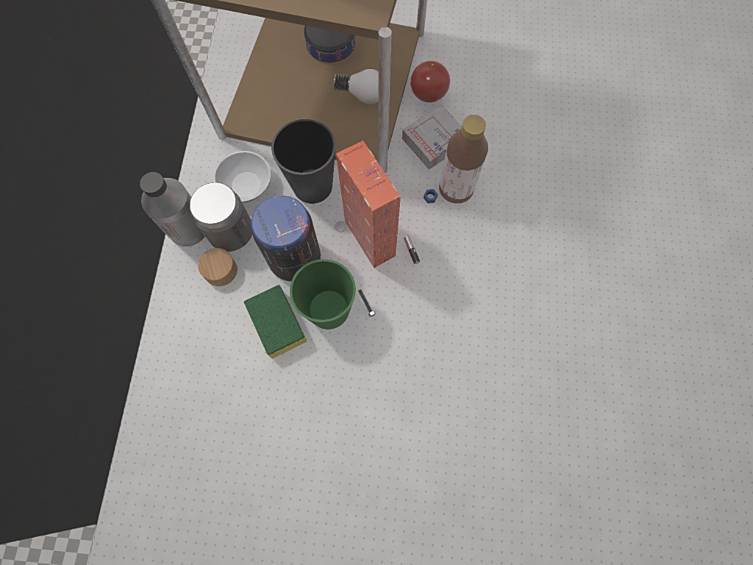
How far do you reckon the cylinder at x=218, y=267 is from the sponge at x=275, y=321?
A: 0.121 metres B: 0.061 metres C: 0.031 metres
A

Tell me how far into the scene the sponge at x=275, y=321 sits, measured from the camera.
A: 0.749 metres B: 0.416 metres
A

In three-dimensional space, how far apart are the nut at x=432, y=193 and the bowl at x=244, y=174?
A: 0.299 metres B: 0.874 metres C: 0.512 metres
A

I want the one farther from the camera, the spot at x=152, y=67 or the bowl at x=244, y=174.
A: the bowl at x=244, y=174 B: the spot at x=152, y=67
B

From this vantage point, how far off is the cylinder at x=218, y=267?
A: 0.779 metres B: 0.414 metres
A

Along the viewing direction, how far away is the nut at x=432, y=193?
A: 0.844 metres B: 0.591 metres C: 1.206 metres
A

